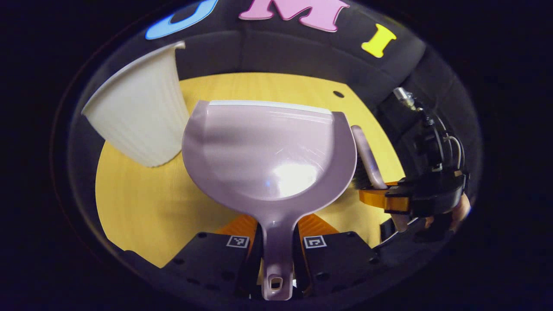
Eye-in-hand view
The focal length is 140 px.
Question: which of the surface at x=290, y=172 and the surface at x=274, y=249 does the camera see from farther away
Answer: the surface at x=290, y=172

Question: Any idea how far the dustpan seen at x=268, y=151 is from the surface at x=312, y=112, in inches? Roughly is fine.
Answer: 3 inches

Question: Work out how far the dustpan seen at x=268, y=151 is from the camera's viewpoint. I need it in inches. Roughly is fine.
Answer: 6 inches

